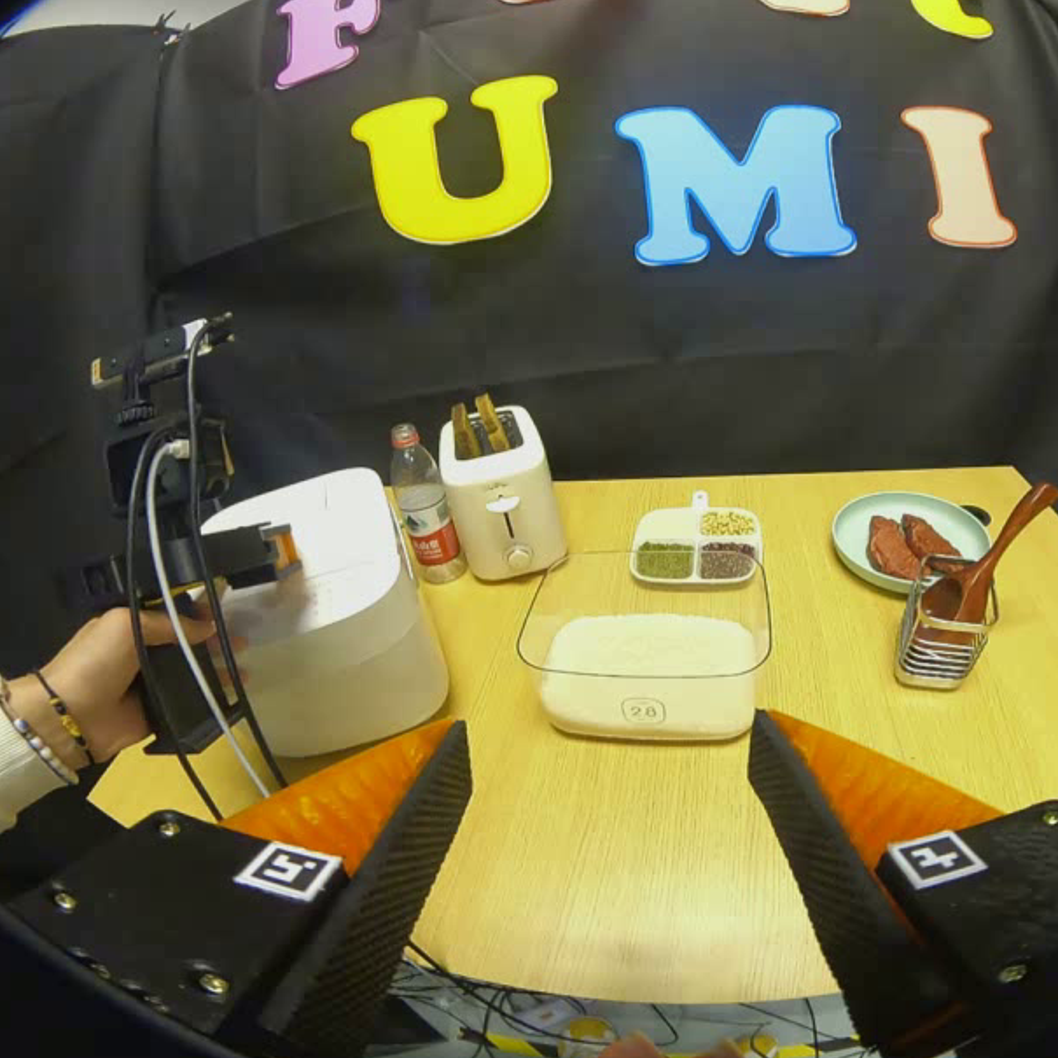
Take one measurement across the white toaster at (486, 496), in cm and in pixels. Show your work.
Physical size ≈ 11.9 cm
Edges: (449, 504), (551, 482)
Size in the image = √((551 − 449)² + (504 − 482)²) = 104 px
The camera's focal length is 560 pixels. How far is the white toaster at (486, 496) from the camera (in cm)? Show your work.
Distance from the camera = focal length × physical size / size in the image = 560 × 11.9 / 104 = 64.1 cm
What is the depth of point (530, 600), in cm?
63.0
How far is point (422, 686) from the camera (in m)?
0.427
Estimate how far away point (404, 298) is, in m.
0.803
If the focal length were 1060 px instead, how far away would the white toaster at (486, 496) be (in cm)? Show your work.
Distance from the camera = focal length × physical size / size in the image = 1060 × 11.9 / 104 = 121.3 cm
